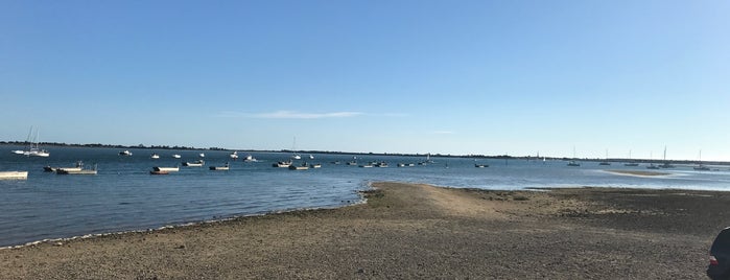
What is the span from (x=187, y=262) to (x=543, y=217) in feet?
59.3

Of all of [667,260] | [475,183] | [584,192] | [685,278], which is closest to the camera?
[685,278]

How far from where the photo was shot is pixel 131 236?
17969 mm

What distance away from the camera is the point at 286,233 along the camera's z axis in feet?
60.8

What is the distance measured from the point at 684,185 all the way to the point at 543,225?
61.6m

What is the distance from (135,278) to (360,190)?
36.5 m

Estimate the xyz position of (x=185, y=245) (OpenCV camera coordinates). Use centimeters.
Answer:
(-532, 311, 1558)

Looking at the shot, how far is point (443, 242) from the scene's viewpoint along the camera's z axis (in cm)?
1627

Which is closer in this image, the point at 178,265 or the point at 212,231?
the point at 178,265

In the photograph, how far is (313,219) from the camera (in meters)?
23.3

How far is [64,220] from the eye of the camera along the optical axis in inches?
947

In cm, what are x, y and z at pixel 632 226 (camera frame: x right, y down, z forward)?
(1138, 367, 2239)

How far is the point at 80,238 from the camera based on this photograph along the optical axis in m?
17.8

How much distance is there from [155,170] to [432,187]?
4198 cm

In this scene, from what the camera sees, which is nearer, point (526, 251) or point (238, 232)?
point (526, 251)

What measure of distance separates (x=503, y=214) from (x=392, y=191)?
16.9 m

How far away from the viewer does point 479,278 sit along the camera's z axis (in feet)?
37.0

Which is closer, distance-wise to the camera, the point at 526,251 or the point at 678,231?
the point at 526,251

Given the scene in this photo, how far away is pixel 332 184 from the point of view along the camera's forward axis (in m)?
58.5

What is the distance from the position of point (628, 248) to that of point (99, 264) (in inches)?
568

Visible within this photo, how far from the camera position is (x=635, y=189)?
54781 mm

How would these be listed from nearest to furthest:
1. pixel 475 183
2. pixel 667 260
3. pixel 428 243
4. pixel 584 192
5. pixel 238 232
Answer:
pixel 667 260 < pixel 428 243 < pixel 238 232 < pixel 584 192 < pixel 475 183

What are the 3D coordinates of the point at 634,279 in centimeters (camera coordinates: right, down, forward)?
(585, 303, 1143)
